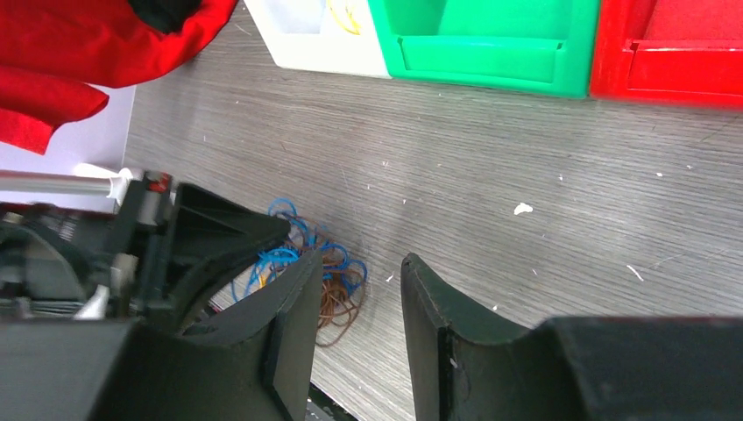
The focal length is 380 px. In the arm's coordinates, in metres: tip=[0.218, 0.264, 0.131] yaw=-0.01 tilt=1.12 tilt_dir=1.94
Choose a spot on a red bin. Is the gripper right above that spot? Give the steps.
Red bin: at (669, 41)
Going straight down, the gripper lands at: (474, 260)
Error right in the picture ~ 0.104 m
Error up in the picture ~ 0.087 m
Picture right, in the arm's axes = (cos(yaw), sin(yaw)) = (cos(-0.01), sin(-0.01)) = (1.000, -0.010)
Picture up, in the arm's axes = (-sin(yaw), cos(yaw)) = (0.010, 1.000)
Move = error right * picture right + error up * picture up = 0.104 * (1.000, -0.010) + 0.087 * (0.010, 1.000) = (0.105, 0.086) m
Goal = tip + move = (0.218, 0.264) + (0.105, 0.086) = (0.323, 0.350) m
Distance to move = sqrt(0.105**2 + 0.086**2) = 0.136 m
Lined up (within 0.02 m)? 0.136 >= 0.02, so no
